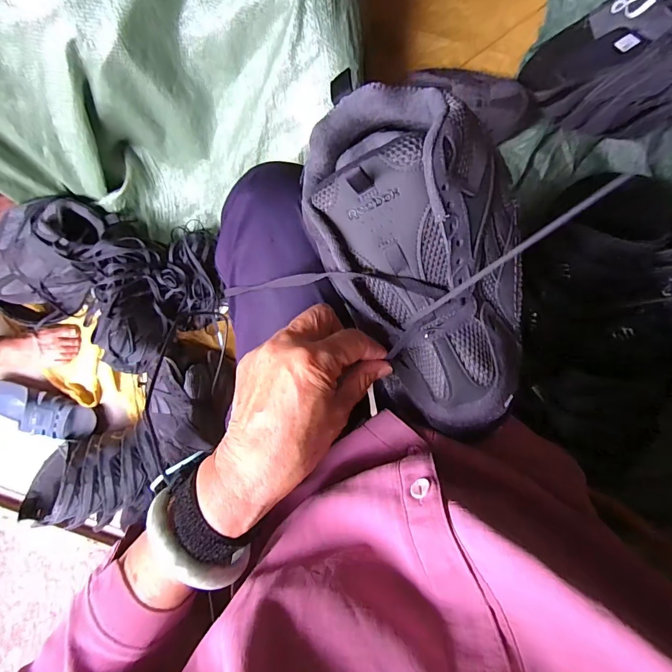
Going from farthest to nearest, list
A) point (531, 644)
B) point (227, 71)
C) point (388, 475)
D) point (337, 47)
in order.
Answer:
1. point (227, 71)
2. point (337, 47)
3. point (388, 475)
4. point (531, 644)

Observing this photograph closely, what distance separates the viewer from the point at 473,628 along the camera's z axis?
18.6cm

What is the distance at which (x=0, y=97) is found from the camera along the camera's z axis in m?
0.507

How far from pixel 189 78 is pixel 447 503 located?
632 millimetres

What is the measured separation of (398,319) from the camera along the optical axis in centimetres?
27.4

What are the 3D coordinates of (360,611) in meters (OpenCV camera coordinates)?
(0.013, 0.141, 0.195)

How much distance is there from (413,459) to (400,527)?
47 millimetres

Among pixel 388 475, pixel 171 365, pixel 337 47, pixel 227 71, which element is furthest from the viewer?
pixel 171 365

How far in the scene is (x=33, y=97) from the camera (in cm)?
51.6

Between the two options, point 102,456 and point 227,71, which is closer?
point 227,71

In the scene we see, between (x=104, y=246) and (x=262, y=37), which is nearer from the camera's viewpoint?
(x=262, y=37)

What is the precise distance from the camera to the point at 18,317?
0.727 meters

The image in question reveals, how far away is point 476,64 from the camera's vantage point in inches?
28.02

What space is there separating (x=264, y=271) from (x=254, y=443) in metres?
0.149

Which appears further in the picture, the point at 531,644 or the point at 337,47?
the point at 337,47

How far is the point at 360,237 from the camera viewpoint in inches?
9.89

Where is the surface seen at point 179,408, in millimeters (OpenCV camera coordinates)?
(-269, 125, 656)

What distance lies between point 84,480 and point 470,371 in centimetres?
73.5

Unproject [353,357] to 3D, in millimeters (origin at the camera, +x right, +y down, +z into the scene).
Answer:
(12, 14, 252)

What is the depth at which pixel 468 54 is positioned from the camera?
0.710 metres

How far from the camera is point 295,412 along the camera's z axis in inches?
8.82

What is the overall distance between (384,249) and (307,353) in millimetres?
85

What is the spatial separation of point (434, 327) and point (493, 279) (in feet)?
0.180
